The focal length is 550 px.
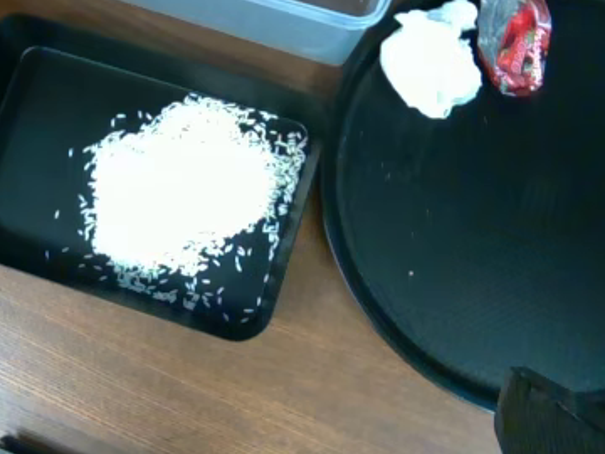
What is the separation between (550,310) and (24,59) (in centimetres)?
46.0

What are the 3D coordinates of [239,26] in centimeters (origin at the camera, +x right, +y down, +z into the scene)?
(-4.9, -15.5, 41.4)

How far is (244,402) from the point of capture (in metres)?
0.41

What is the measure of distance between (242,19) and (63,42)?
5.94 inches

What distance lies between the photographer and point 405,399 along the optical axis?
1.380 feet

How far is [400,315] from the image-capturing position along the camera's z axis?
1.400 ft

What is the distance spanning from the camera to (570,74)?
1.519 ft

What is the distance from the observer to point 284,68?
443 millimetres

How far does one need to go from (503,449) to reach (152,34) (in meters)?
0.42

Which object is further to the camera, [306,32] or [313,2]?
[313,2]

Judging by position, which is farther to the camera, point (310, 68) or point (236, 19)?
point (310, 68)

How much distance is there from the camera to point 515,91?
1.433 ft

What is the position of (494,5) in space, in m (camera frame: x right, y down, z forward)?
(0.146, -0.170, 0.432)

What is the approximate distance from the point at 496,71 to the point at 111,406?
38.3 centimetres

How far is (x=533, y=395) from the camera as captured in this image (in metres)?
0.09

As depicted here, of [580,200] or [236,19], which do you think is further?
[580,200]

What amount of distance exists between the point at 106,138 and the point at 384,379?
284mm

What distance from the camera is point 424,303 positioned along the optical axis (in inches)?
16.91

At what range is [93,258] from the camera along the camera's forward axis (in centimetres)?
40.9

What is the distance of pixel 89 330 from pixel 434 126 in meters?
0.31

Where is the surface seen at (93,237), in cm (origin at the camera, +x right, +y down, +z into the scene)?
(-16.3, 0.9, 41.1)
